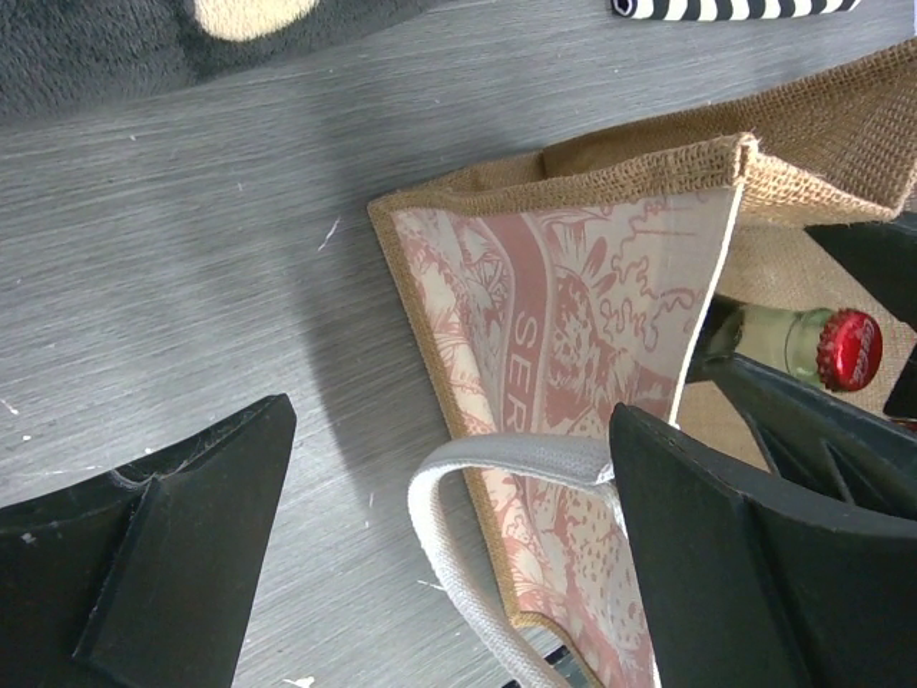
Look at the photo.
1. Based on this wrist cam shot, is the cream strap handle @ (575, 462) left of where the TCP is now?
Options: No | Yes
No
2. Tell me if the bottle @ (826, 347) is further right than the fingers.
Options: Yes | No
Yes
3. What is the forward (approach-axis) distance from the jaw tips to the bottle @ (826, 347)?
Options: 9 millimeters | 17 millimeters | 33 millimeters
33 millimeters
